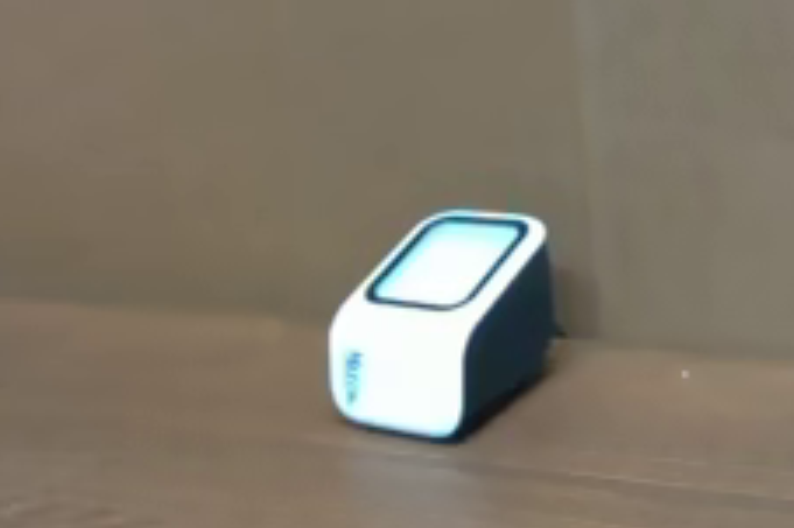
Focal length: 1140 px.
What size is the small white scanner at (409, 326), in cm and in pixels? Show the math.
True size ≈ 12.8 cm
Edge pixels: (330, 326), (557, 326)
Size in the image = 557 - 330 = 227 px
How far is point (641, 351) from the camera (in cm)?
68.6
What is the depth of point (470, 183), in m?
0.709
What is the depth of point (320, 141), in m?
0.750
